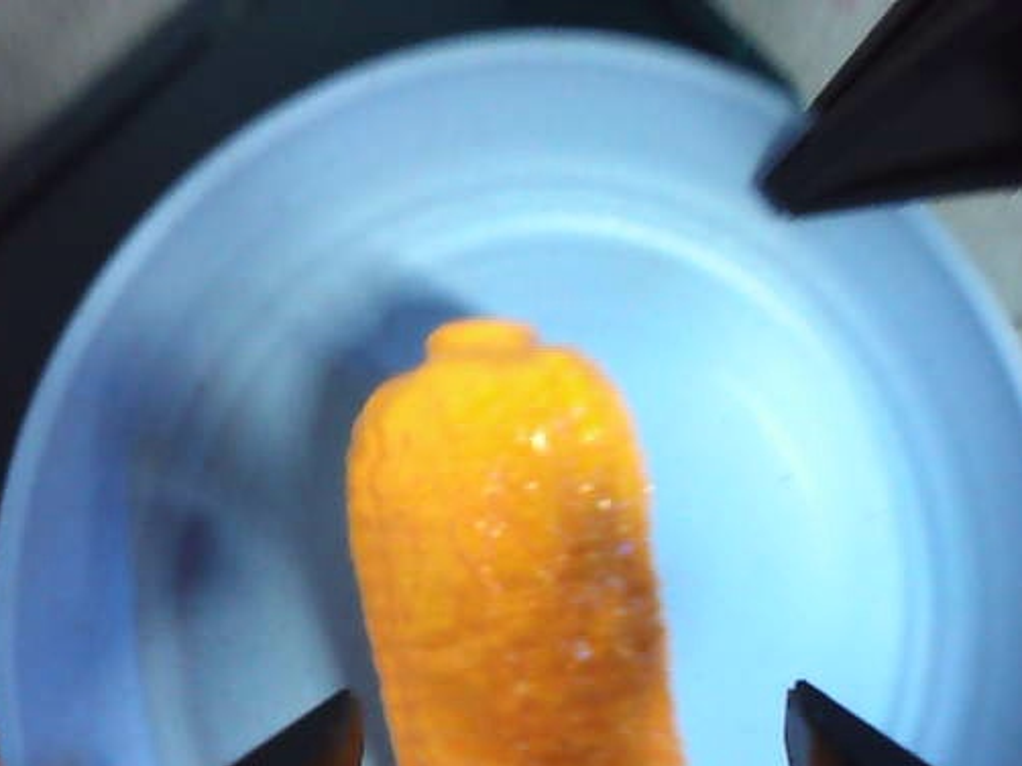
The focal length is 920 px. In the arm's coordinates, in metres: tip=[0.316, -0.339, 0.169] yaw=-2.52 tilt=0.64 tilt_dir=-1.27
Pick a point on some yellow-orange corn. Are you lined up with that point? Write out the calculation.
Yellow-orange corn: at (522, 654)
Spot straight below the gripper: (542, 714)
Error right in the image ~ -0.004 m
Error up in the image ~ 0.009 m
Image right, in the arm's axes = (cos(yaw), sin(yaw)) = (cos(-2.52), sin(-2.52)) = (-0.813, -0.582)
Image up, in the arm's axes = (-sin(yaw), cos(yaw)) = (0.582, -0.813)
Move = error right * image right + error up * image up = -0.004 * (-0.813, -0.582) + 0.009 * (0.582, -0.813) = (0.008, -0.005) m
Target = tip + move = (0.316, -0.339) + (0.008, -0.005) = (0.324, -0.344) m
Length of the move = sqrt(0.008**2 + (-0.005)**2) = 0.009 m
Lined up (within 0.02 m)? 0.009 < 0.02, so yes
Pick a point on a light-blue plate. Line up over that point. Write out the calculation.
Light-blue plate: at (868, 508)
Spot straight below the gripper: (542, 714)
Error right in the image ~ 0.114 m
Error up in the image ~ 0.059 m
Image right, in the arm's axes = (cos(yaw), sin(yaw)) = (cos(-2.52), sin(-2.52)) = (-0.813, -0.582)
Image up, in the arm's axes = (-sin(yaw), cos(yaw)) = (0.582, -0.813)
Move = error right * image right + error up * image up = 0.114 * (-0.813, -0.582) + 0.059 * (0.582, -0.813) = (-0.058, -0.114) m
Target = tip + move = (0.316, -0.339) + (-0.058, -0.114) = (0.258, -0.453) m
Length of the move = sqrt((-0.058)**2 + (-0.114)**2) = 0.128 m
Lined up before the move (within 0.02 m)? 0.128 >= 0.02, so no
